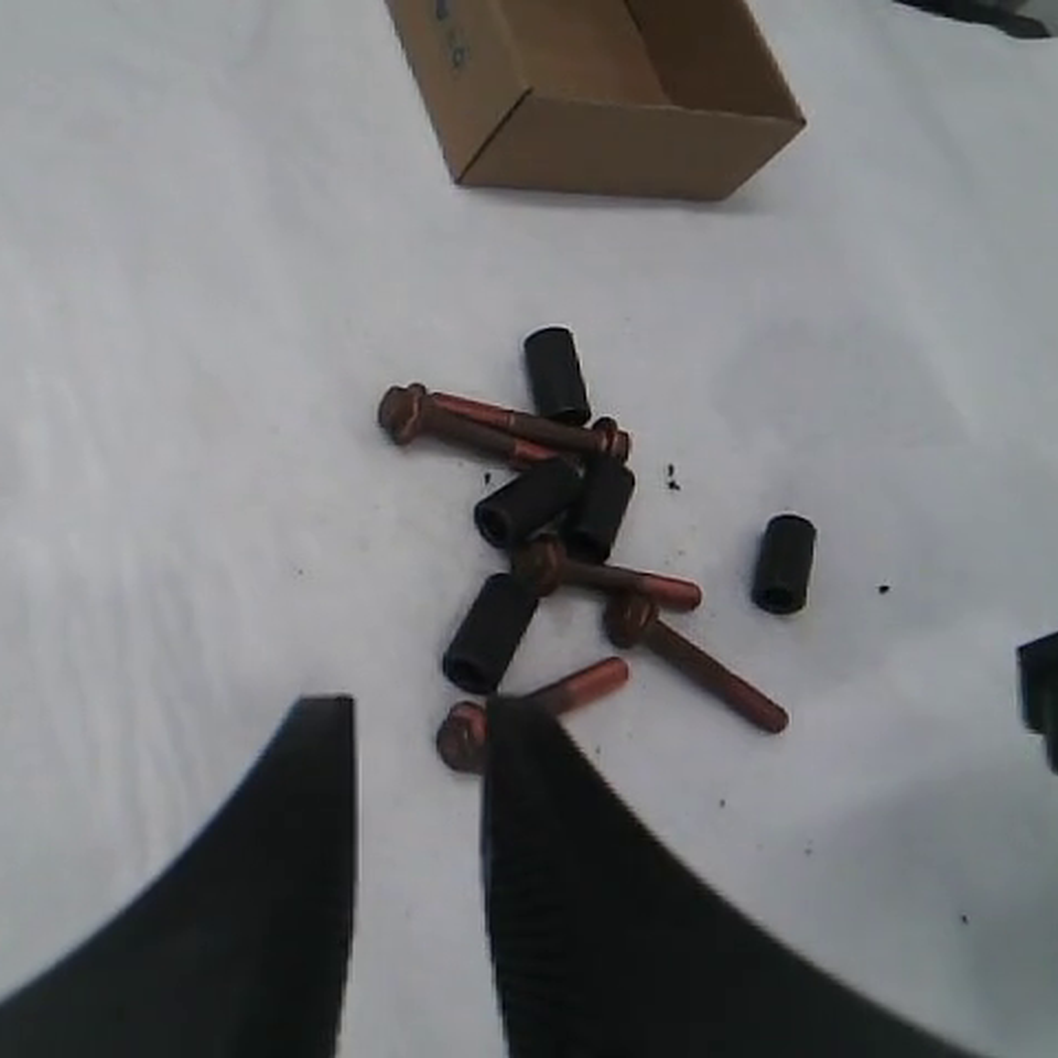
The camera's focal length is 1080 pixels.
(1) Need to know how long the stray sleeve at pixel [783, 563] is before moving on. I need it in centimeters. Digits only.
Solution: 3.8
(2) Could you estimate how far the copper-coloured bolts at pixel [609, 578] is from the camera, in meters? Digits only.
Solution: 0.350
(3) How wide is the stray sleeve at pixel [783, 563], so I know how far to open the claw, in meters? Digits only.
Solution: 0.019
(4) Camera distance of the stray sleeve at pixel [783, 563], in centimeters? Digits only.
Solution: 38.6
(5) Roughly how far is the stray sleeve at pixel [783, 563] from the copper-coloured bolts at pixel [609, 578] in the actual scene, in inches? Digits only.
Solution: 3.0
